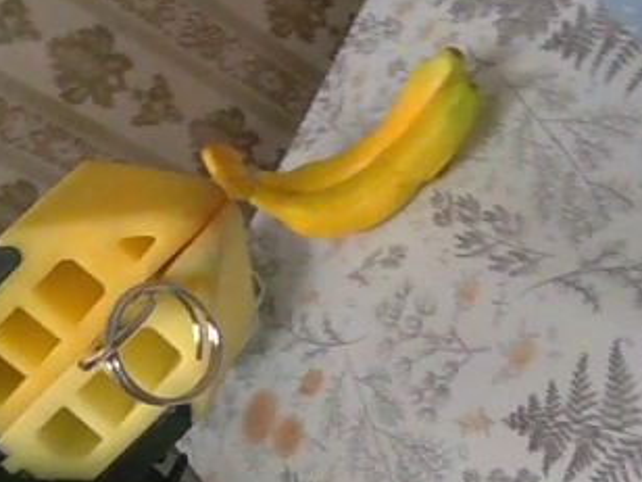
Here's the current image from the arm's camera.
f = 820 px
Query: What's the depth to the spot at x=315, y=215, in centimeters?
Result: 54.6 cm.
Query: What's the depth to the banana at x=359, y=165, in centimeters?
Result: 54.9 cm.
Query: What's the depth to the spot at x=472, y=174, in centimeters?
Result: 50.7 cm.
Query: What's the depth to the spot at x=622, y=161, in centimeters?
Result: 42.4 cm.
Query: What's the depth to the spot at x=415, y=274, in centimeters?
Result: 50.8 cm.
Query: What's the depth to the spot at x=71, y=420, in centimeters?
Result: 15.7 cm.
